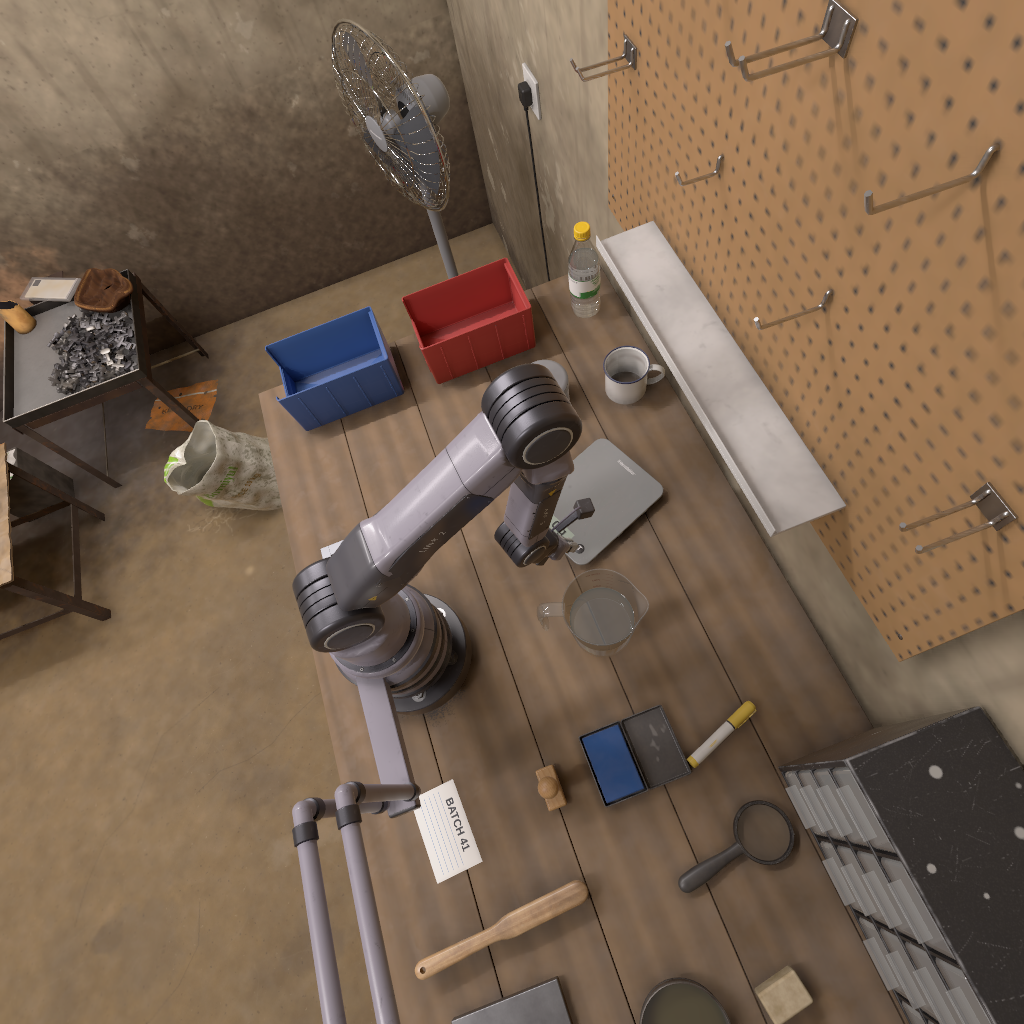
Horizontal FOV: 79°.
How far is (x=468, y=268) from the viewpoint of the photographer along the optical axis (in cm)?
256.3

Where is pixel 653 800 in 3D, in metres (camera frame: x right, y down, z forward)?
(0.218, 0.444, 0.948)

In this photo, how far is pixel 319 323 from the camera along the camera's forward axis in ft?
8.398

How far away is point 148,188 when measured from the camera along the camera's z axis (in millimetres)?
2066

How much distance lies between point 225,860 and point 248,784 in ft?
0.665

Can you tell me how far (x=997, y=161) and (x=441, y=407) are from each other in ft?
3.309

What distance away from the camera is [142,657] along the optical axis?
2.066m

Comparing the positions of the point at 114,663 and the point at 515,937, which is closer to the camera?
the point at 515,937

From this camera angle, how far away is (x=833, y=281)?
24.15 inches

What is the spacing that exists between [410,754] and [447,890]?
20.6cm

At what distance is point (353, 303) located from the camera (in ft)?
8.457

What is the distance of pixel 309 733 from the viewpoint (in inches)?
74.16

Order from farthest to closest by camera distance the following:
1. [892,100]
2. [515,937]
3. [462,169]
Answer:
[462,169] → [515,937] → [892,100]

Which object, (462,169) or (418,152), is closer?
(418,152)

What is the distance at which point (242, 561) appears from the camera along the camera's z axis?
7.082ft

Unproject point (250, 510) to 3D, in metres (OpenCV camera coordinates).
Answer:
(-0.950, -0.005, 2.239)

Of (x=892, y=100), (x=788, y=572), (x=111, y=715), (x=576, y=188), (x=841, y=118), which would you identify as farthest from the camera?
(x=111, y=715)

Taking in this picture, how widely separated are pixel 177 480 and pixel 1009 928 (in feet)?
7.225

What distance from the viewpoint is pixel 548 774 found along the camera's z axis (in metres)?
0.968

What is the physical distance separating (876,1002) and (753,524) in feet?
2.266

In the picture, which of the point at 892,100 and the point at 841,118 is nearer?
the point at 892,100

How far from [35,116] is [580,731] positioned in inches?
89.46

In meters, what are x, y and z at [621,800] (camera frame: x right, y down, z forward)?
(0.167, 0.440, 0.940)
